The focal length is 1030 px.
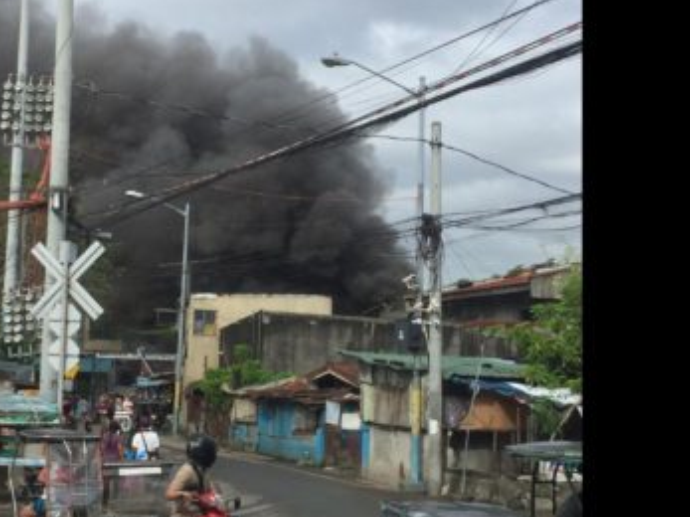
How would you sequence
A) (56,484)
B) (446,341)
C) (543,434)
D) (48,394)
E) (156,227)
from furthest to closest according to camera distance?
(156,227)
(446,341)
(543,434)
(48,394)
(56,484)

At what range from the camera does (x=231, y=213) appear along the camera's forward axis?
4024cm

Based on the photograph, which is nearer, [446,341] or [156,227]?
[446,341]

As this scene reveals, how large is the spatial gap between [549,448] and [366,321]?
26.7m

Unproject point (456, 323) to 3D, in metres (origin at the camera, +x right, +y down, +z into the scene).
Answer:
(2.86, 1.68, 26.89)

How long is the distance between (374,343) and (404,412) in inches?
507

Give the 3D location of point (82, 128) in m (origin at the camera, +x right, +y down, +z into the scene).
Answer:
(-9.71, -4.85, 37.69)

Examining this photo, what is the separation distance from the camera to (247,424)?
29121mm

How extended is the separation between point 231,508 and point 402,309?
31022mm

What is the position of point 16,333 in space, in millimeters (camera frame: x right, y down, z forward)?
(-4720, 1066, 14440)

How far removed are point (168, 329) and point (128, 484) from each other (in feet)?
110

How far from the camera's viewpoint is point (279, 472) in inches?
858

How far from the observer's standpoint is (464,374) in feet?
59.0

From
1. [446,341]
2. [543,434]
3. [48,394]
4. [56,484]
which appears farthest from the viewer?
[446,341]

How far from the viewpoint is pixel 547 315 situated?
14450 millimetres

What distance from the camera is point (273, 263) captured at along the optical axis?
135 feet

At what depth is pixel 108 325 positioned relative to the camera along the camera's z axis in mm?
41770

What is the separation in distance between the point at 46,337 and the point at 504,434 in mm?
10305

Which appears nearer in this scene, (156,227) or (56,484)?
(56,484)

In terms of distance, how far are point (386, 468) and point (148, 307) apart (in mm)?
23197

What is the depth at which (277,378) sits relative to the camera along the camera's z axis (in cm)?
3023

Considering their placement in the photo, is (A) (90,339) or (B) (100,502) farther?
(A) (90,339)

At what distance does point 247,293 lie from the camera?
135 ft
